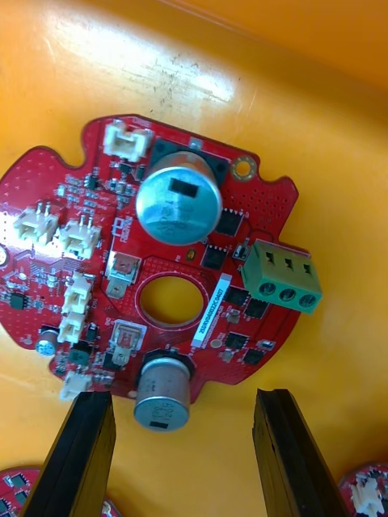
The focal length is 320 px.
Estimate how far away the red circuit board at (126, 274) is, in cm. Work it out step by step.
Actual size ≈ 8.6 cm
Edges: (35, 351), (259, 162)
Size in the image = √((259 − 35)² + (351 − 162)²) = 293 px
Depth = focal length × actual size ÷ size in the image = 320 × 8.6 ÷ 293 = 9.4 cm
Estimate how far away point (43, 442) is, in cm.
13.0
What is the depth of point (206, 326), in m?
0.097
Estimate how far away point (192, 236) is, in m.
0.076
